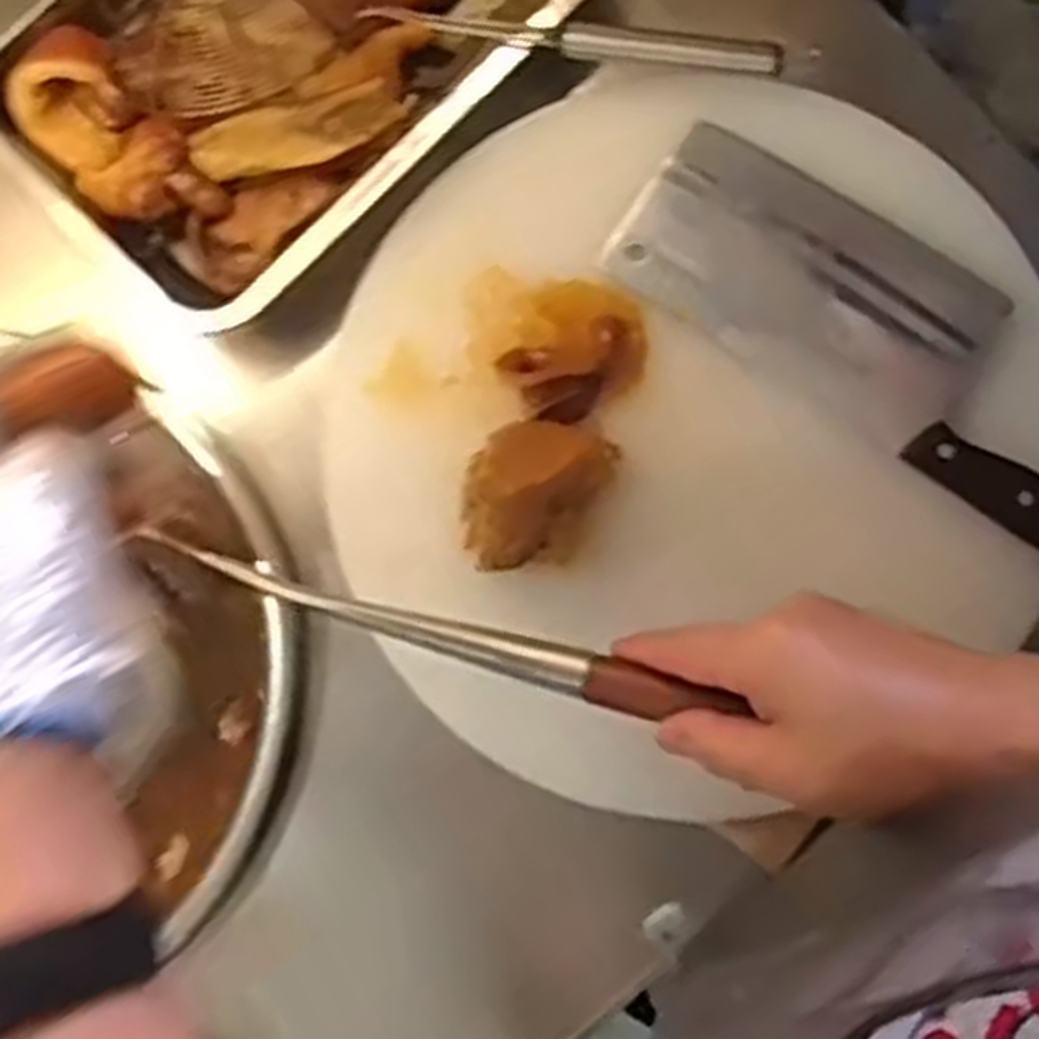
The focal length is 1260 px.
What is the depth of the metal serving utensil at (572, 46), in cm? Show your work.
Endpoints: (362, 16), (784, 52)
Real size ≈ 22.2 cm
Size in the image = sqrt((784 - 362)^2 + (52 - 16)^2) = 424 px
Depth = focal length * real size / size in the image = 1260 * 22.2 / 424 = 66.0 cm
